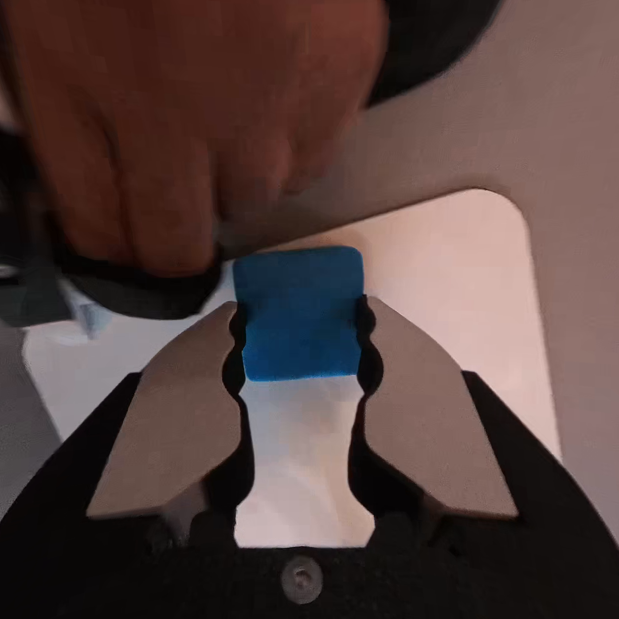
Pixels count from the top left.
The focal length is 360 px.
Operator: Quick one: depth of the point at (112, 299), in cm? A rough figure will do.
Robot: Its depth is about 9 cm.
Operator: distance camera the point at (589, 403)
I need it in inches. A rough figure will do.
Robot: 6 in or so.
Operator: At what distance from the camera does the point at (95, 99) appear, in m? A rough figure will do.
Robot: Approximately 0.06 m.
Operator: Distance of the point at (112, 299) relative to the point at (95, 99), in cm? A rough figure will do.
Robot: It's about 5 cm.
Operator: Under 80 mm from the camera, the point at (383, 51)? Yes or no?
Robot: No.
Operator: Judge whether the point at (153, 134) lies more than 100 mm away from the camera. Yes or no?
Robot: No.
